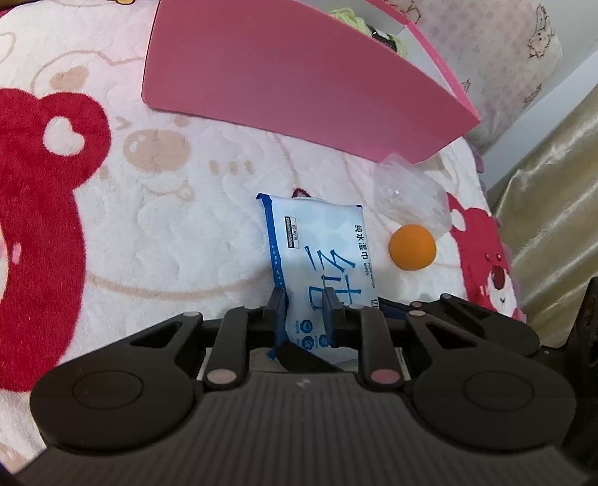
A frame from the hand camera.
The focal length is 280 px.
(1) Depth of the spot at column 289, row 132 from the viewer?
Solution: 21.7 cm
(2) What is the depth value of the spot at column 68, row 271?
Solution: 10.6 cm
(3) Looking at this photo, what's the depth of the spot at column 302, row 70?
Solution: 15.7 cm
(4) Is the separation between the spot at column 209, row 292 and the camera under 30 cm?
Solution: Yes
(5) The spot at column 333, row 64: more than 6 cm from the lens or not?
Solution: Yes
